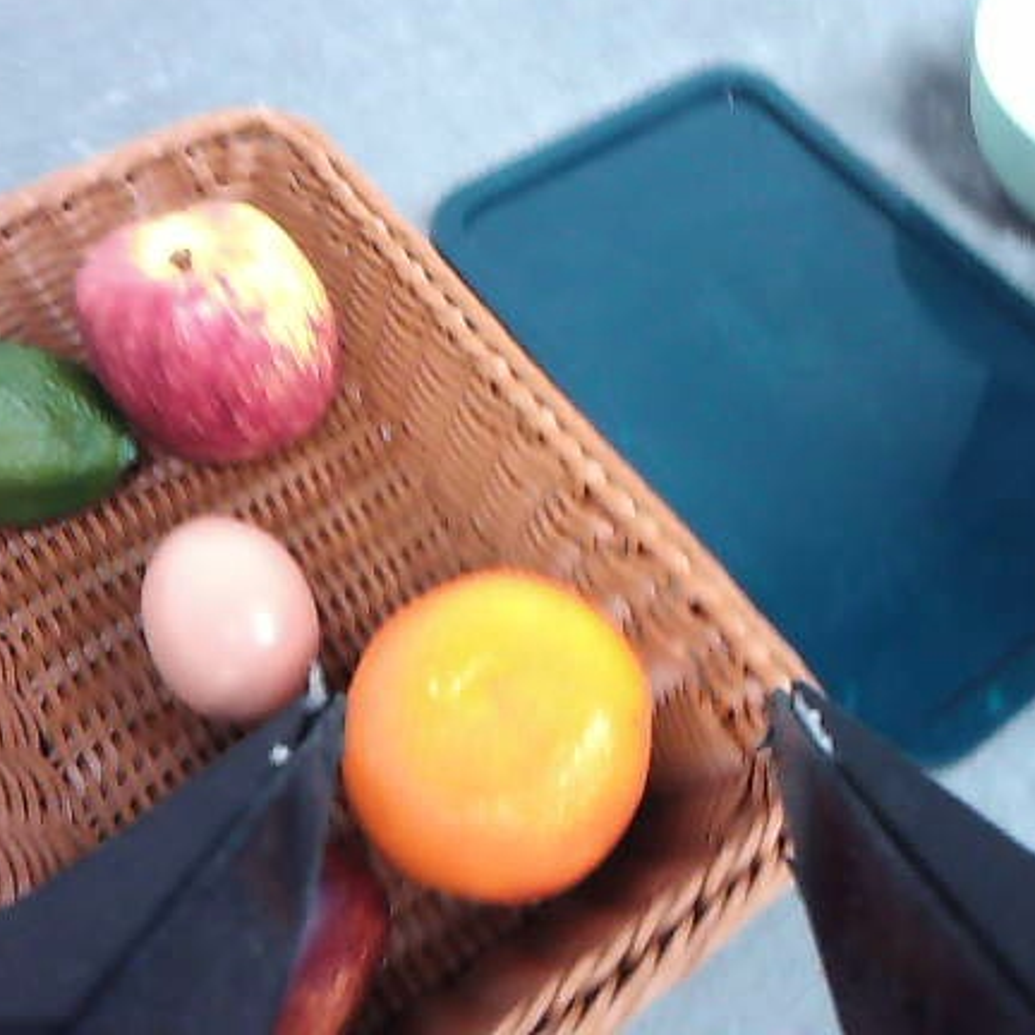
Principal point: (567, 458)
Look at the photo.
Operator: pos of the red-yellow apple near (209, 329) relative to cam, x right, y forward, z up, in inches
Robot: -3.9, 11.9, 1.4
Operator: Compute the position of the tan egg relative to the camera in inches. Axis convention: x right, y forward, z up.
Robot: -3.4, 11.2, -1.6
